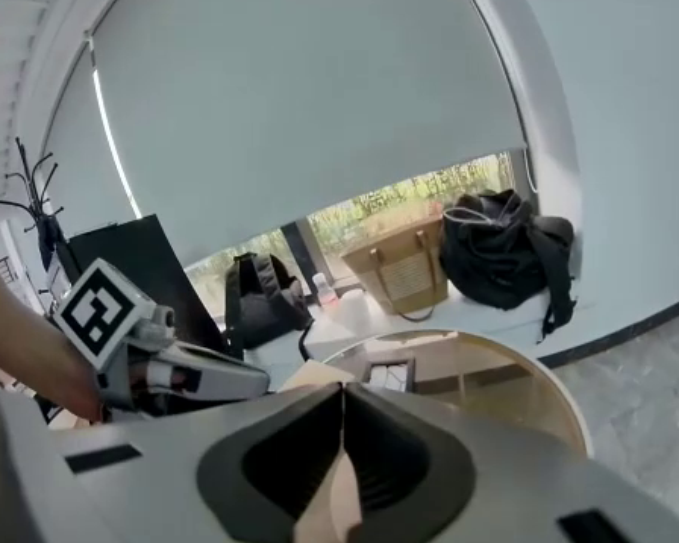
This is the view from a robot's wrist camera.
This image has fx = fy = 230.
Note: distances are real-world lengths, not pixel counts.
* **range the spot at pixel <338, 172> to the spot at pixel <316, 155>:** 10 centimetres.
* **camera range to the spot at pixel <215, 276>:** 141 centimetres.
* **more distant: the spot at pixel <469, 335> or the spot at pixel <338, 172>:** The spot at pixel <338, 172>.
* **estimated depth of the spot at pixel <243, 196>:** 82 centimetres.
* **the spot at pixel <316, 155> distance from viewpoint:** 71 centimetres.
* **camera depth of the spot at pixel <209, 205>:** 87 centimetres.
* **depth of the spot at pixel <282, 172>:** 75 centimetres.
